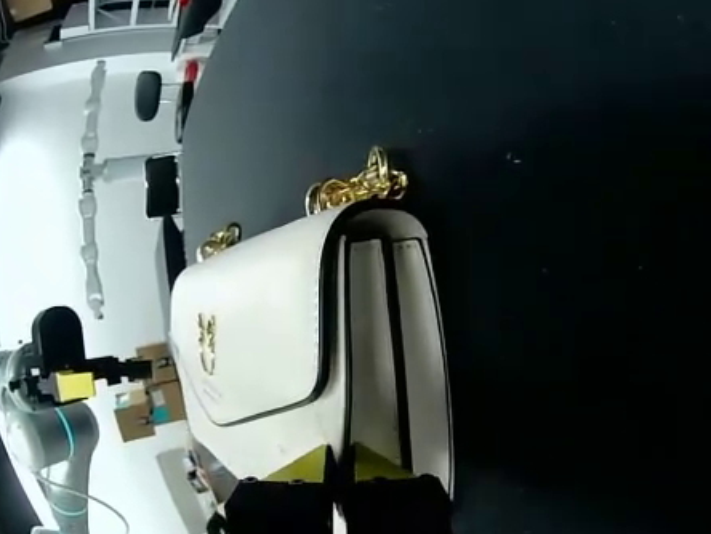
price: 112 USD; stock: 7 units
- closer one? the bag at x=287, y=337 / point x=375, y=156
- the bag at x=287, y=337
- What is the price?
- The price is 112 USD.
- What distance is there between the bag at x=287, y=337 and point x=303, y=467?
- 4.1 centimetres
- What depth would a depth sensor at the camera report for point x=433, y=55?
- 10.9 centimetres
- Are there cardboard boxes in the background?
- Yes, there are.
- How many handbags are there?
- Just one
- By what amount is point x=117, y=351 deeper than point x=249, y=270?
- 204.5 centimetres
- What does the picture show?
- A white handbag with gold hardware sits on a dark surface in front of a gripper, with a robot arm and cardboard boxes in the background.
